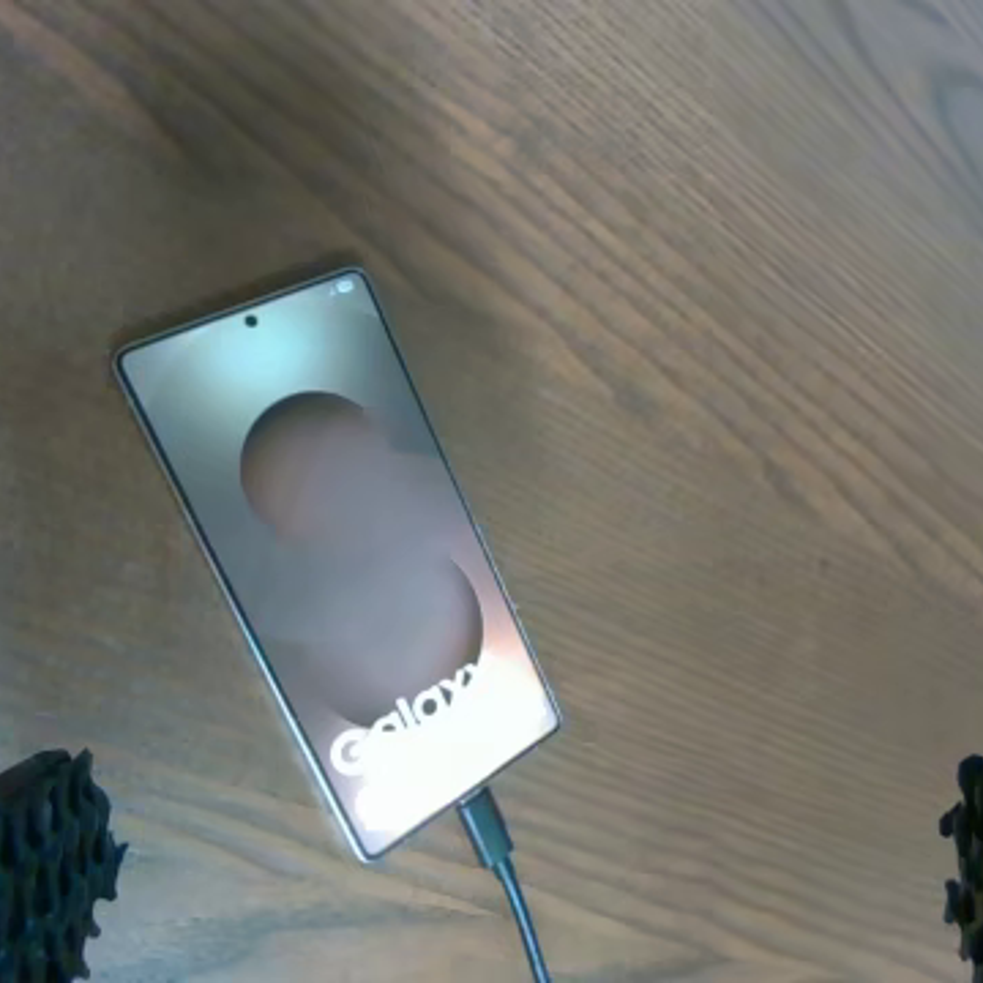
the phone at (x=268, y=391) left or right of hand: Left
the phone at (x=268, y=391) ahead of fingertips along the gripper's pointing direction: 6.6 inches
